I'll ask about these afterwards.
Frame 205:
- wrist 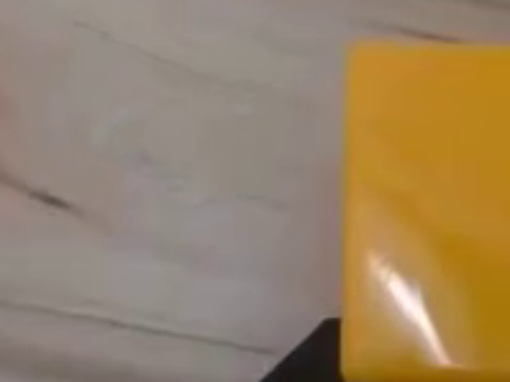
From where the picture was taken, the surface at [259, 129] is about 12.4 cm away.
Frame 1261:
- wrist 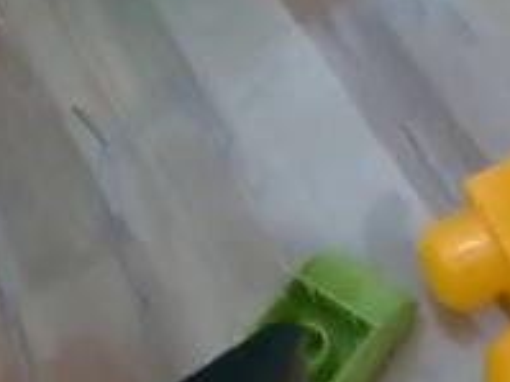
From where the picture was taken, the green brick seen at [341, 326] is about 23.8 cm away.
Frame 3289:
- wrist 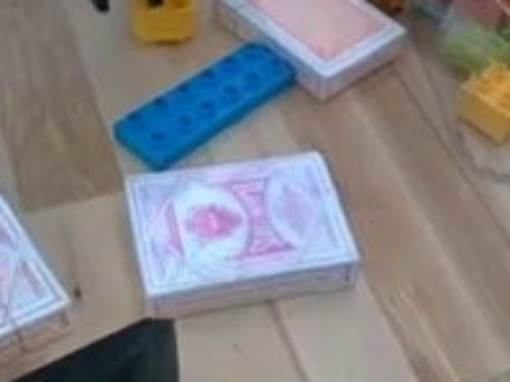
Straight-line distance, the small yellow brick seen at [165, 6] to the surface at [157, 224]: 15.2 cm.
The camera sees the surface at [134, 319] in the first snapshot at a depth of 11.7 cm.
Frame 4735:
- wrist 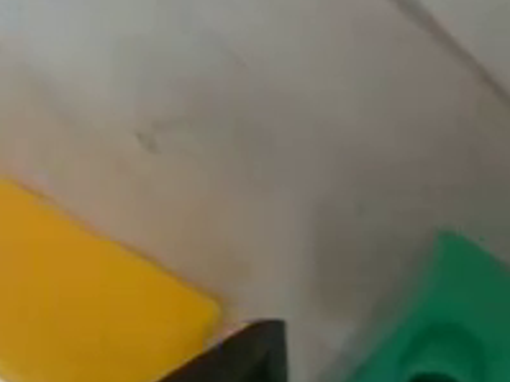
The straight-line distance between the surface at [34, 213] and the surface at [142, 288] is 1.7 cm.
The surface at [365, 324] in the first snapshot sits 8.7 cm from the camera.
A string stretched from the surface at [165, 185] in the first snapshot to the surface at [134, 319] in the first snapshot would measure 1.9 cm.
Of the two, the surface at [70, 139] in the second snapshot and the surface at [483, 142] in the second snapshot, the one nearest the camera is the surface at [483, 142] in the second snapshot.
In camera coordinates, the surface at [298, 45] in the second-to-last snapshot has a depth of 45.6 cm.
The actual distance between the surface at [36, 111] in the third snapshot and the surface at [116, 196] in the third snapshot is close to 6.8 cm.
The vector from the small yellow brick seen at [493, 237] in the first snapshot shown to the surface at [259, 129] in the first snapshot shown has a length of 4.7 cm.
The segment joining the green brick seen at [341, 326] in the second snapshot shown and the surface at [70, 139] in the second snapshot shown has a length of 14.4 cm.
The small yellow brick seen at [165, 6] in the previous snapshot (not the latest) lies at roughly 47.2 cm from the camera.
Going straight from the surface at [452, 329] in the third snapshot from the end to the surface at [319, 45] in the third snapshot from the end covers 12.7 cm.
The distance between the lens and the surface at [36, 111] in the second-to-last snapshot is 43.8 cm.
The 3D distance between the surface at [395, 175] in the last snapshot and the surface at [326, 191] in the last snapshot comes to 0.9 cm.
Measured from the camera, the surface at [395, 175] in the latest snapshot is 10.1 cm away.
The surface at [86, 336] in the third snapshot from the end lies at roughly 28.7 cm from the camera.
